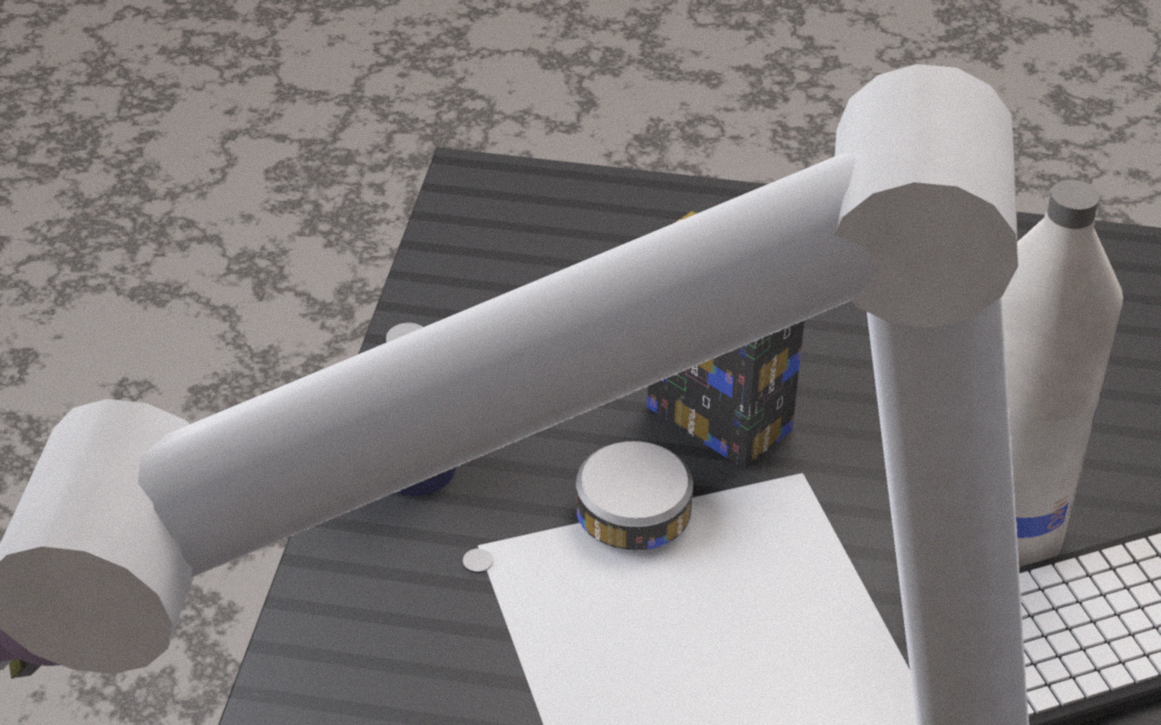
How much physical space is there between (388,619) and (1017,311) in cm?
48.0

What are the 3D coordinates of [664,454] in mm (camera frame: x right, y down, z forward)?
(62, 68, 1495)

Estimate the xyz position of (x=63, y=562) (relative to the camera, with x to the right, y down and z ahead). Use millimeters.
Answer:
(-163, 63, 643)

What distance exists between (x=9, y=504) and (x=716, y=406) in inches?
59.27

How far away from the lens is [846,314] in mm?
1664

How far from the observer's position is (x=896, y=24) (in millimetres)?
3611

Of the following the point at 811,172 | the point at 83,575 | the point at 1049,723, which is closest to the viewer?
the point at 83,575

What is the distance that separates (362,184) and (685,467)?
185.8 cm

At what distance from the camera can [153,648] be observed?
667mm

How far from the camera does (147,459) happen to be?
2.197 feet

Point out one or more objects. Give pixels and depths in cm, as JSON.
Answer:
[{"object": "bottle", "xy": [1056, 361], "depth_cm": 131.6}]

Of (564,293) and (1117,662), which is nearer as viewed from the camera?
(564,293)

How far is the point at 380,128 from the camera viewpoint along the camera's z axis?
11.058ft

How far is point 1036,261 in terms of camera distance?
1297 mm

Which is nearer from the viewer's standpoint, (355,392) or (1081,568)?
(355,392)

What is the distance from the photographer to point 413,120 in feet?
11.11

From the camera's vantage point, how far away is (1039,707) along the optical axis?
134.9 cm

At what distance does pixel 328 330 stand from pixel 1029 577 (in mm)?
1722
